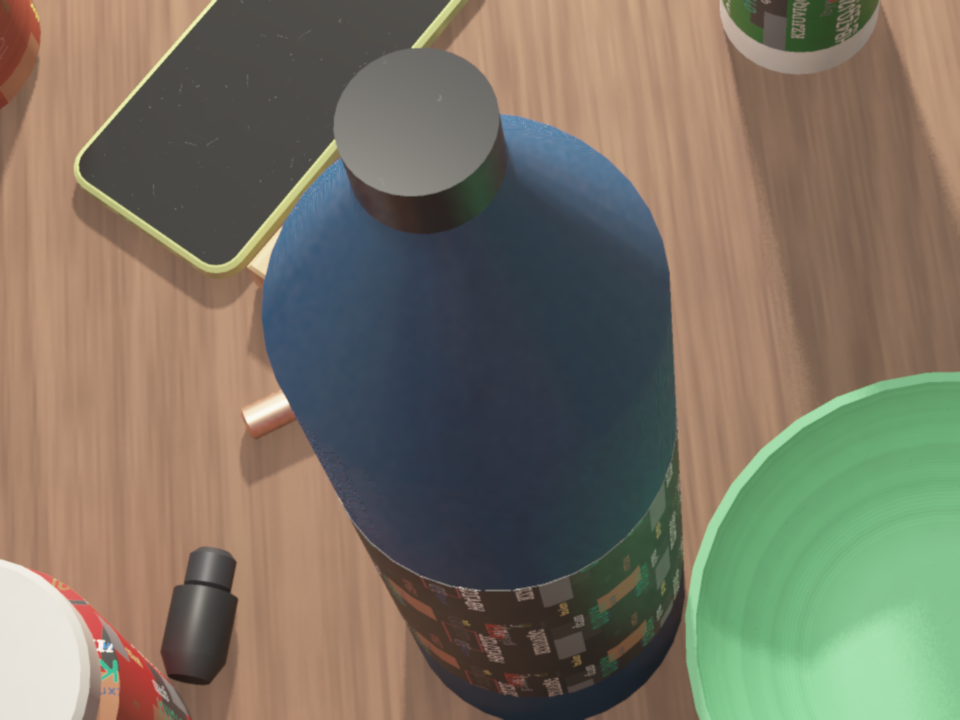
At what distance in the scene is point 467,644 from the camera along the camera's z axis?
56.5cm

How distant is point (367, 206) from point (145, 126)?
363 mm

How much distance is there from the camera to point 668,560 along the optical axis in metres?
0.573

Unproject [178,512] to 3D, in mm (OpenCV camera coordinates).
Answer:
(-98, 50, 688)

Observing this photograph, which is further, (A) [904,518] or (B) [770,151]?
(B) [770,151]

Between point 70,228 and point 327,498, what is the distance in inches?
5.40

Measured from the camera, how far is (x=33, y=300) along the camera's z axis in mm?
722

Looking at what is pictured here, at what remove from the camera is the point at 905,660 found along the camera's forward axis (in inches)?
25.27

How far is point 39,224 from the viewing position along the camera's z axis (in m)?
0.733

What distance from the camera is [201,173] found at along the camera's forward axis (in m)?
0.724

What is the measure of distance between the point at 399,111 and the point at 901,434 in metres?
0.313

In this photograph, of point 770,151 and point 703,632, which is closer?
point 703,632

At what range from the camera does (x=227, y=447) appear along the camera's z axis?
69.5cm

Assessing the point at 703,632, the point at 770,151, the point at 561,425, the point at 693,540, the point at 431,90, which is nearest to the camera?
the point at 431,90

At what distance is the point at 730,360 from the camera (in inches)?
27.08

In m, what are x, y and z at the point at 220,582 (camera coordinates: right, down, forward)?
(-0.081, 0.070, 0.661)

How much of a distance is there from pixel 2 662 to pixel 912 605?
275 millimetres

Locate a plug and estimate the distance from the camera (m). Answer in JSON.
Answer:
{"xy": [201, 618], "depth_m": 0.653}
